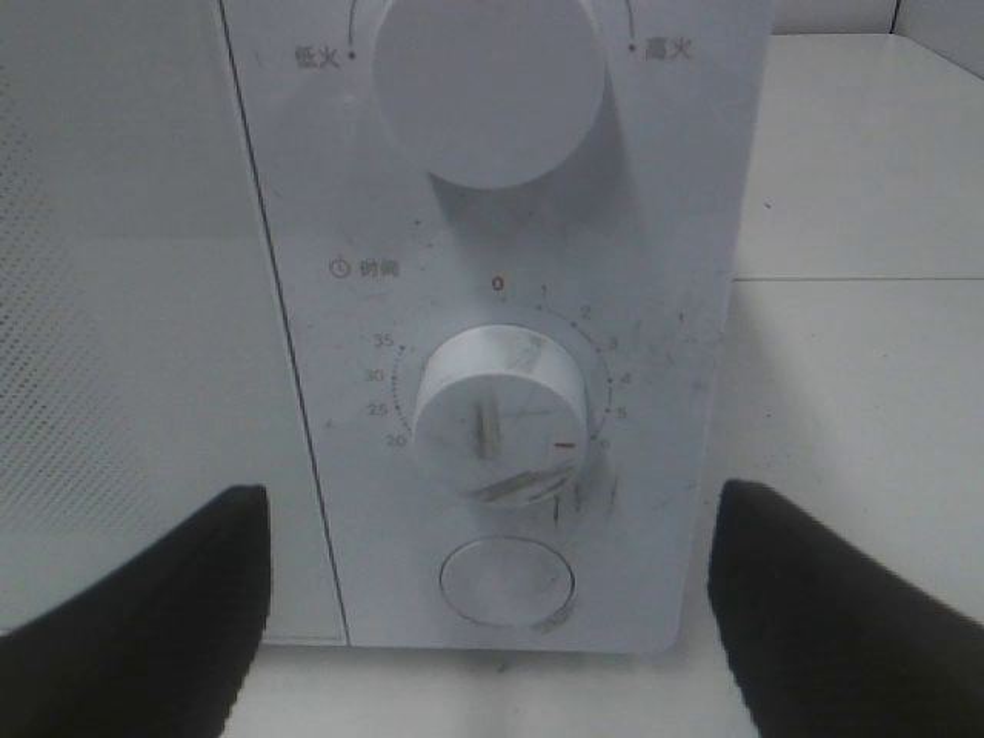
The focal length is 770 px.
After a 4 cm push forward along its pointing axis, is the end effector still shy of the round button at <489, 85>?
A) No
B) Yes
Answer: A) No
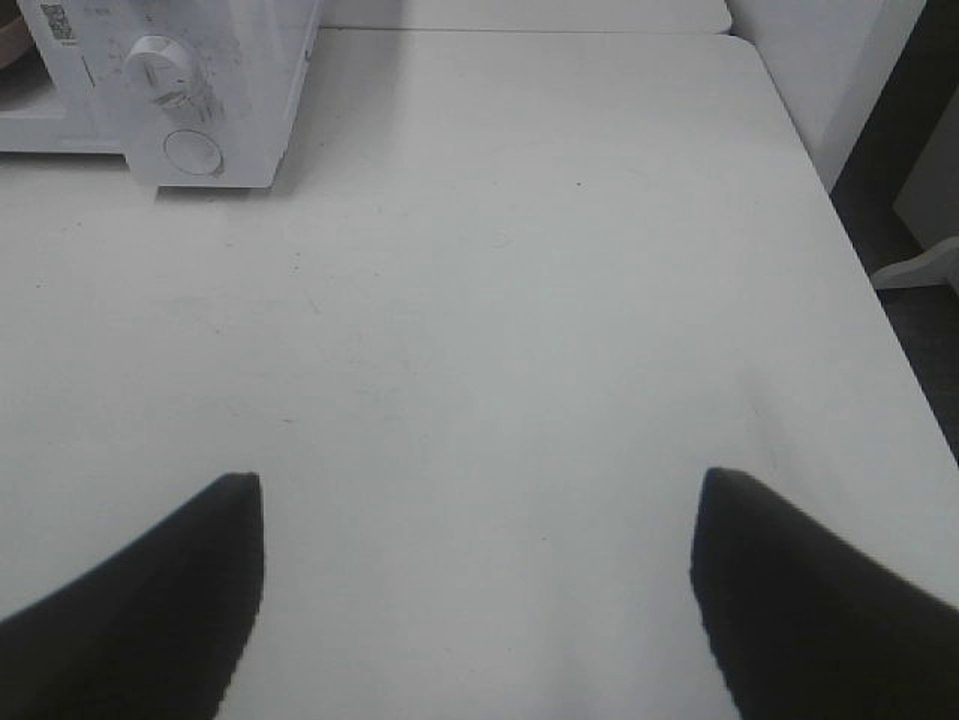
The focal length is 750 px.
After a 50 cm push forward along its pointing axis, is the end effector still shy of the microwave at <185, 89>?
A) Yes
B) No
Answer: B) No
